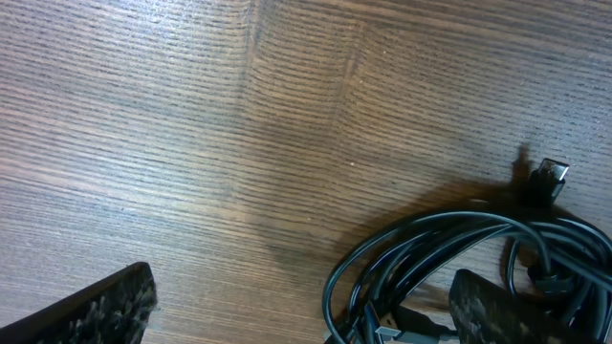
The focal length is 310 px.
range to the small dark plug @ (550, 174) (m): 0.120
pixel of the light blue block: not in this picture
